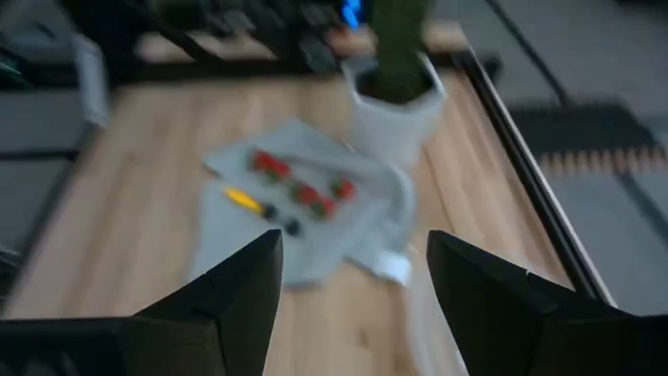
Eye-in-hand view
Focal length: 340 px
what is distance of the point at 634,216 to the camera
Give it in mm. ~1472 mm.
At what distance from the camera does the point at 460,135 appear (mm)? ~604 mm.
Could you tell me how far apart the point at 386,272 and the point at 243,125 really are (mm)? ~369 mm.
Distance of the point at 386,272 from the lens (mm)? ~441 mm.
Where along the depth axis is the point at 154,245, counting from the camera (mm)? ~475 mm.
